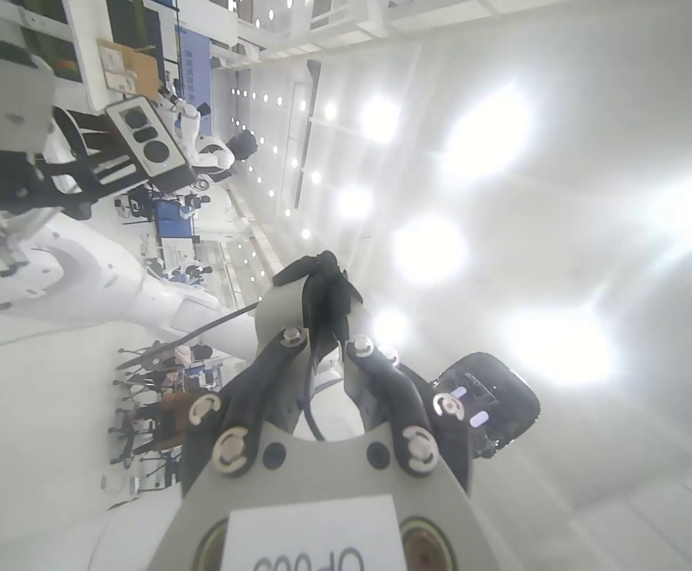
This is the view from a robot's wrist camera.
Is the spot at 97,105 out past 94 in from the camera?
nope
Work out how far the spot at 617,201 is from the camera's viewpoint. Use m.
3.499 m
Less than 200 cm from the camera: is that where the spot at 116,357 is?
nope
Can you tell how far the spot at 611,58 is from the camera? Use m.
3.575 m
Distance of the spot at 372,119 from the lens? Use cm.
588.0 cm
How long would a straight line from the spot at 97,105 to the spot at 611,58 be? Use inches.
249.1 in
